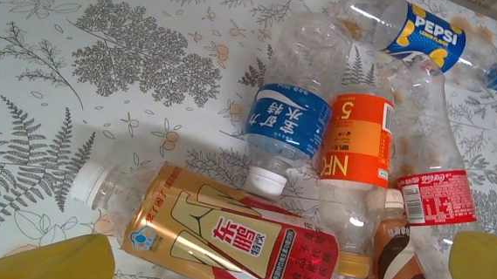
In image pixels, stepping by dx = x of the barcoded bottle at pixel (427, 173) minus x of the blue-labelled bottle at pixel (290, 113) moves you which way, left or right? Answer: right
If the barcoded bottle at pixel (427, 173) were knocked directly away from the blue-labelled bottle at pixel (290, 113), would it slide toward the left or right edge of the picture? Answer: right
